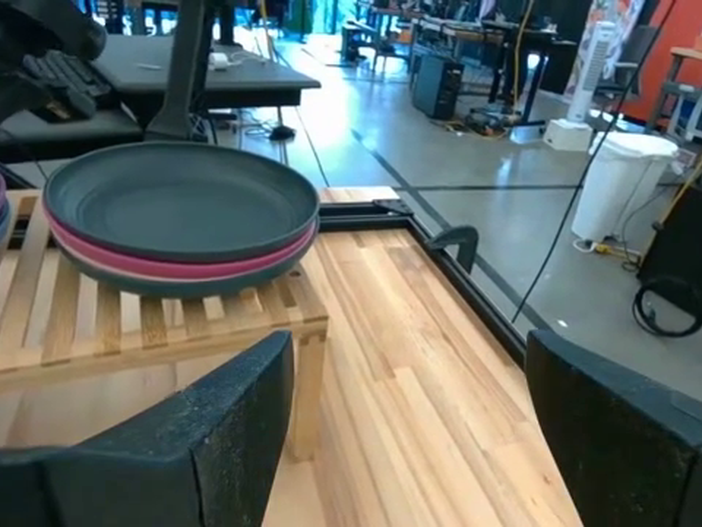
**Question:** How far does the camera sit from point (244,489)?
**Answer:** Roughly 0.08 m from the viewpoint.

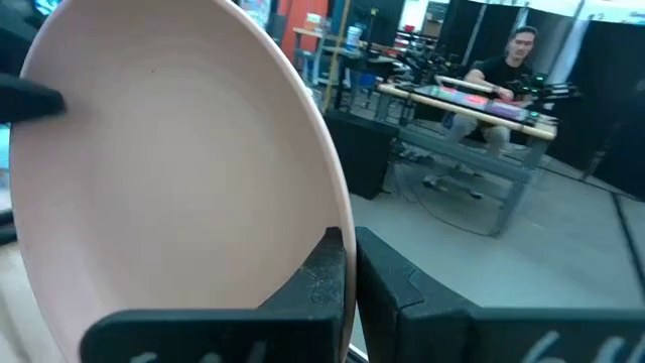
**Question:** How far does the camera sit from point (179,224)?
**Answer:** Roughly 0.14 m from the viewpoint.

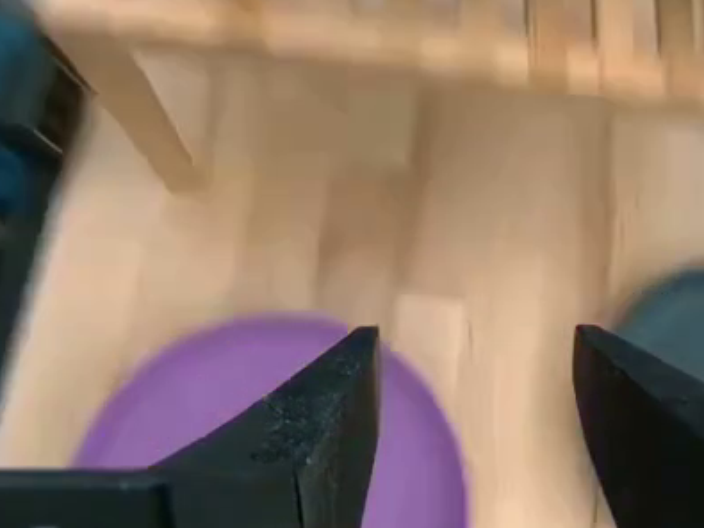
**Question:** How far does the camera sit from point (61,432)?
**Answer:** Roughly 0.33 m from the viewpoint.

